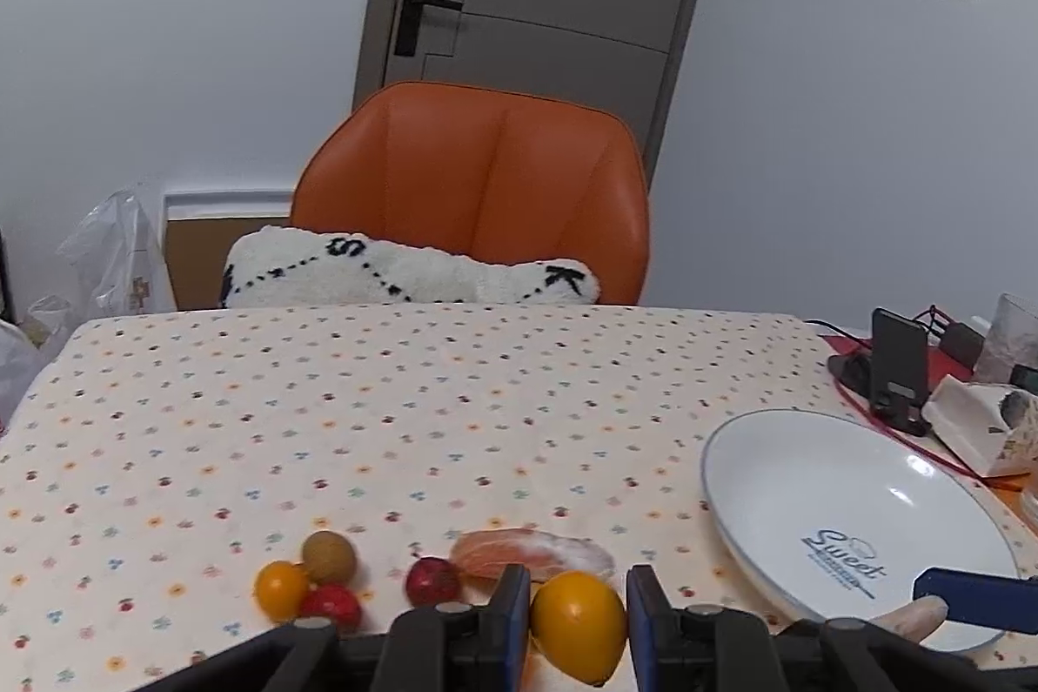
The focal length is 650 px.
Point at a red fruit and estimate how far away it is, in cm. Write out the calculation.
Position in the image: (431, 581)
Edge pixels: (404, 585), (457, 575)
Apparent size = sqrt((457 - 404)**2 + (585 - 575)**2) = 54 px
Actual size ~ 2.3 cm
Distance from the camera = focal length * actual size / apparent size = 650 * 2.3 / 54 = 27.7 cm
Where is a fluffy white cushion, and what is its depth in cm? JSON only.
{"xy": [281, 267], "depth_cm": 70.5}
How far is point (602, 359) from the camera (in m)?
0.508
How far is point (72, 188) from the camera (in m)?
1.188
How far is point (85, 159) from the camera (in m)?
1.168
